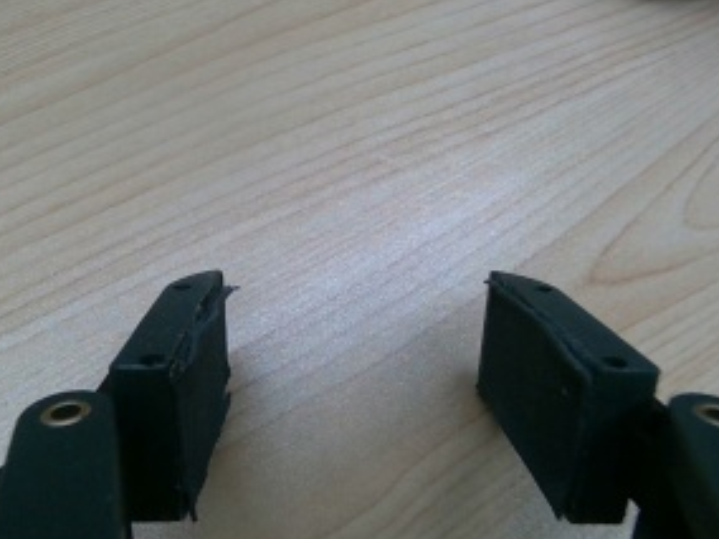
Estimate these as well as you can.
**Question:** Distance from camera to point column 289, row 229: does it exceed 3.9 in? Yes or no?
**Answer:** Yes.

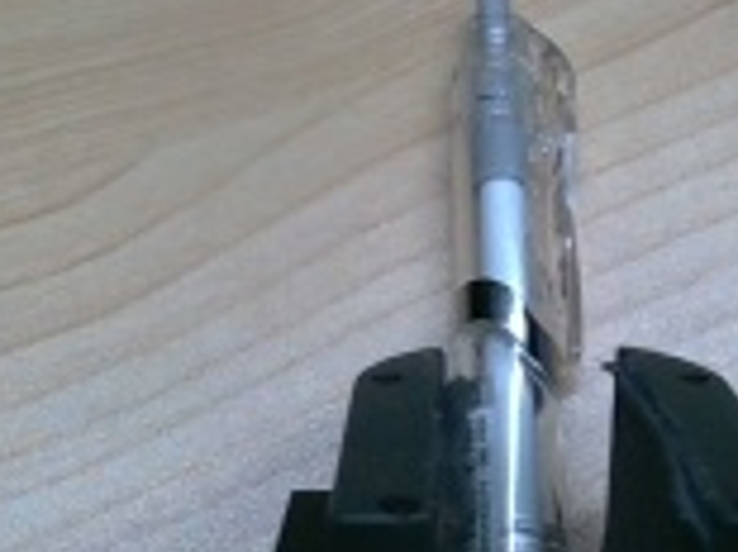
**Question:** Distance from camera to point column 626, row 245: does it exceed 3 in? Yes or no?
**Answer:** Yes.

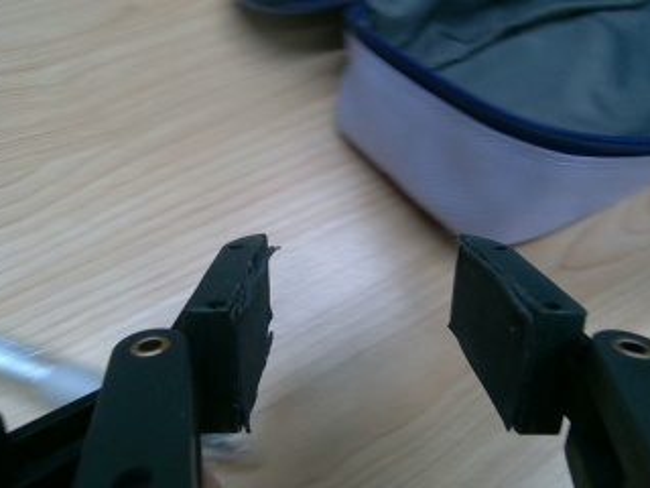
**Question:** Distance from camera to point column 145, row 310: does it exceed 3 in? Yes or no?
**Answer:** Yes.

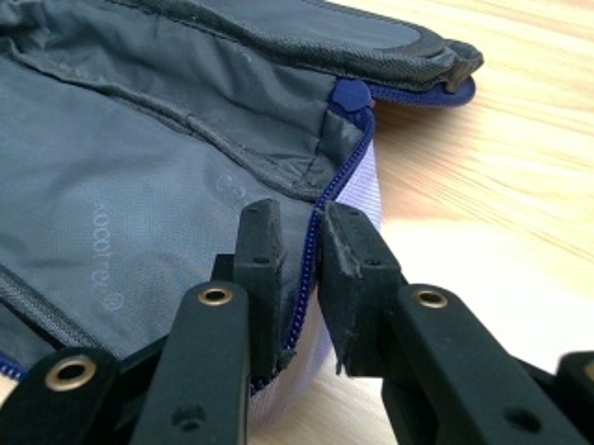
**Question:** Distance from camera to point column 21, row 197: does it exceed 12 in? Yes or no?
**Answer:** No.

